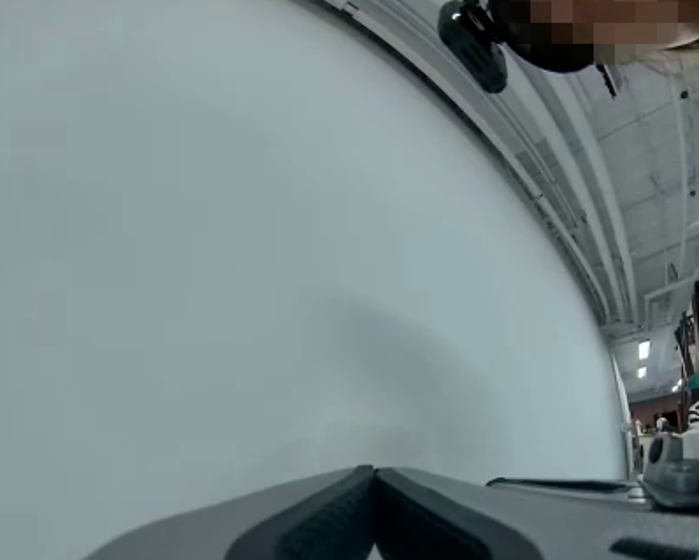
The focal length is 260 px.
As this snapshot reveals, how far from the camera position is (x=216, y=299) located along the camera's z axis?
0.216 m

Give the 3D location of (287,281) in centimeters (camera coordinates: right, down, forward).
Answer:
(-6.1, 0.1, 26.3)

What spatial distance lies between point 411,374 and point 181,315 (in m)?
0.249

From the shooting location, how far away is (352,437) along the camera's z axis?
0.217m

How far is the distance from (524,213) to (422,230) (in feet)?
3.954

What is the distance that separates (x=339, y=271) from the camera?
0.309 metres

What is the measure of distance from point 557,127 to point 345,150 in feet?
4.540

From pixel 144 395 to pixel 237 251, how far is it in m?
0.146

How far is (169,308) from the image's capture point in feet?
0.626

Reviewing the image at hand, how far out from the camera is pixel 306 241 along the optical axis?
0.988ft

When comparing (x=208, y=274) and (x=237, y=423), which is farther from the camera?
(x=208, y=274)

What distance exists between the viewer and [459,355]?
37.0cm

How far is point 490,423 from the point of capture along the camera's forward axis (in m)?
0.348

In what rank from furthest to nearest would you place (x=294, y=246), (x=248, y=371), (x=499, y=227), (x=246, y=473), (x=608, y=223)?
(x=608, y=223), (x=499, y=227), (x=294, y=246), (x=248, y=371), (x=246, y=473)

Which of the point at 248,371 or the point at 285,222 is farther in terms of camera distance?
the point at 285,222

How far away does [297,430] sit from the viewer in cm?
19.5

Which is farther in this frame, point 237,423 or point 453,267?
point 453,267

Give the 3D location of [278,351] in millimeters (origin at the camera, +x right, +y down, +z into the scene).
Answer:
(-63, 61, 223)

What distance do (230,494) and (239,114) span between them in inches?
16.92

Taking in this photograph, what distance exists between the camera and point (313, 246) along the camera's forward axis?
303 mm

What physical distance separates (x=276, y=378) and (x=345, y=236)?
0.650 feet

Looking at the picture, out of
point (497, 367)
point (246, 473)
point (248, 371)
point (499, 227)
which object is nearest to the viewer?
point (246, 473)

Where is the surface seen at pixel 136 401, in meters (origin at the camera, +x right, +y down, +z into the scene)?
(-0.151, 0.075, 0.147)
